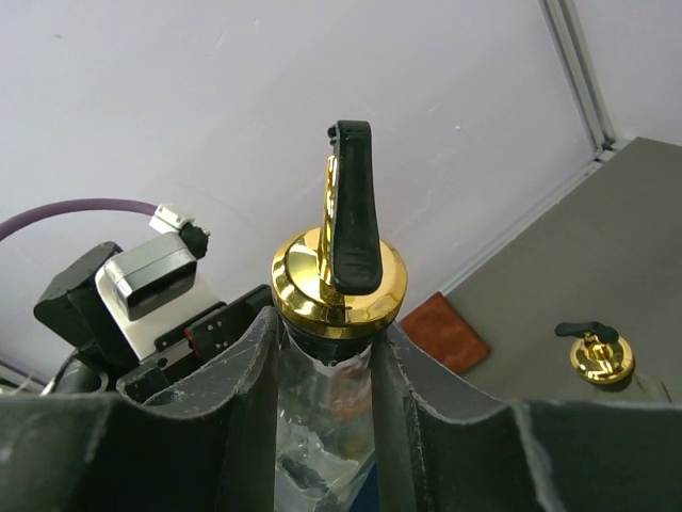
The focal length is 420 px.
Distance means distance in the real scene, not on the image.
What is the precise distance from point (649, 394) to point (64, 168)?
687mm

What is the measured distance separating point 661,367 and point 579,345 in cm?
29.5

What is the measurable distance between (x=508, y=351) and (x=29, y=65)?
725 millimetres

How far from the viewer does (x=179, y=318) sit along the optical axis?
9.85 inches

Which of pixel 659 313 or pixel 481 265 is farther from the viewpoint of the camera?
pixel 481 265

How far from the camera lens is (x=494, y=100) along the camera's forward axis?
68.5cm

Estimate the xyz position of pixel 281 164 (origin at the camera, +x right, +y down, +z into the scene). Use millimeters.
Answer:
(-91, -145, 642)

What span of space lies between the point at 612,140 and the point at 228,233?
2.319 feet

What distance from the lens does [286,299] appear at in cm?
10.8

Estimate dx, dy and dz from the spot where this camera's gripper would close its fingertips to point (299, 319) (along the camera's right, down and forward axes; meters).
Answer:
(-0.007, -0.005, -0.043)

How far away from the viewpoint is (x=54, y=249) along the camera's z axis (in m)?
0.612

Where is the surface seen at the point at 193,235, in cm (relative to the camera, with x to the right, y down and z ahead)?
(-8.6, -1.4, 24.3)

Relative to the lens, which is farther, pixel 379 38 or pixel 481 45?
pixel 481 45

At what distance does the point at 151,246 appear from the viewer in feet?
0.729

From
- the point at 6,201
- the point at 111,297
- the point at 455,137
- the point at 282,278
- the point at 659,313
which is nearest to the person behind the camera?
the point at 282,278

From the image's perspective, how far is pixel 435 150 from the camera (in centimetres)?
69.9

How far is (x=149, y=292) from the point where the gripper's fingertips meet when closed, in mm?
123

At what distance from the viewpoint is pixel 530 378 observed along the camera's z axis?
55.3 centimetres

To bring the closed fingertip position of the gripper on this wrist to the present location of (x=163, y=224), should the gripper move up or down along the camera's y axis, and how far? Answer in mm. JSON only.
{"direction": "up", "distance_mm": 41}

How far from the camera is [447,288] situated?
29.96 inches

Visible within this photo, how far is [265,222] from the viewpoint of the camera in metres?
0.678

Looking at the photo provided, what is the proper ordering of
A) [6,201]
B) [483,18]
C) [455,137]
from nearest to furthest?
1. [6,201]
2. [483,18]
3. [455,137]

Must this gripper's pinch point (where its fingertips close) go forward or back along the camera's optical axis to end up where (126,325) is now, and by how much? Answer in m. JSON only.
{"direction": "forward", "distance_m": 0.083}

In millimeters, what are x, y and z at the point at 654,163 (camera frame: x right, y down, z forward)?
(492, -150, 647)

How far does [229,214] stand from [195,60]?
0.729 ft

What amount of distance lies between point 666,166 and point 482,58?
0.328 meters

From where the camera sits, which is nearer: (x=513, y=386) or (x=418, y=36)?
(x=513, y=386)
